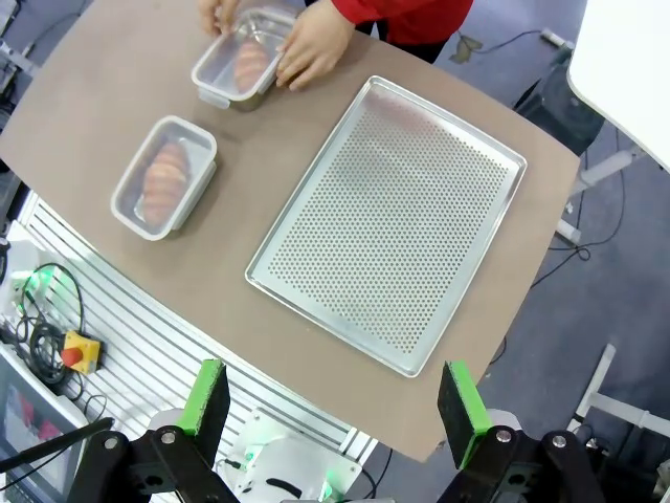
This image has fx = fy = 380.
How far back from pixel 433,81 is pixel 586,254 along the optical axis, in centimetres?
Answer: about 80 cm
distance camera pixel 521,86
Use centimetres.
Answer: about 152 cm
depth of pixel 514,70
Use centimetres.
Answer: about 153 cm
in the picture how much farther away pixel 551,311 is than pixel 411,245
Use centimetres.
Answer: about 82 cm
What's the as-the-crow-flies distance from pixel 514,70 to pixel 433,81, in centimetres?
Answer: about 130 cm
